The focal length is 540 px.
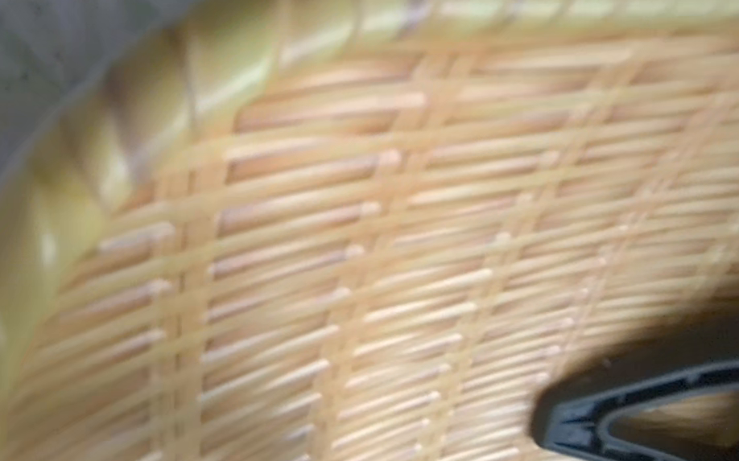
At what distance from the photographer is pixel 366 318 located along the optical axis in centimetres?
10.3

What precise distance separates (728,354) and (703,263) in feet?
0.062

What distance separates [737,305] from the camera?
163mm

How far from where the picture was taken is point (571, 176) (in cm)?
10.7

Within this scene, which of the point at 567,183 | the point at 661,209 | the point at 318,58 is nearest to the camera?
the point at 318,58

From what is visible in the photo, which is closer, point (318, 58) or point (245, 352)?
point (318, 58)

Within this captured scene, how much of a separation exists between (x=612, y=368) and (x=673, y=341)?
1.4 cm

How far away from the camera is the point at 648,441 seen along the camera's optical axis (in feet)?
0.533

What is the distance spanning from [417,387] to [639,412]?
60mm

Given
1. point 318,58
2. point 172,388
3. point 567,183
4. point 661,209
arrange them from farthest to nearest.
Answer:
point 661,209 → point 567,183 → point 172,388 → point 318,58

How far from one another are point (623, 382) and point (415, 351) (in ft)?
0.185

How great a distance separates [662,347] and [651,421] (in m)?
0.025

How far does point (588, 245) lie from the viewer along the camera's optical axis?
0.422ft

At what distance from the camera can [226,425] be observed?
0.093 meters

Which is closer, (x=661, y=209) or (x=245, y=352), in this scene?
(x=245, y=352)

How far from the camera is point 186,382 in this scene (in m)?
0.083

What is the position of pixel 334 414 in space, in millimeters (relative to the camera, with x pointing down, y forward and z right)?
(35, 111, -8)

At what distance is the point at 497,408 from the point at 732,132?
6.9cm

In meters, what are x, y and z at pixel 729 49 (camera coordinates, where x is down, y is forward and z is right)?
(-0.023, 0.097, 0.047)

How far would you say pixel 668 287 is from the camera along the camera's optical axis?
151 millimetres

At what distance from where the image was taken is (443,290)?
11.1 cm

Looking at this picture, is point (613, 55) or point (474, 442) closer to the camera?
point (613, 55)

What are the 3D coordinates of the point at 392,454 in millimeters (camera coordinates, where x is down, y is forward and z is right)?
(48, 129, 4)
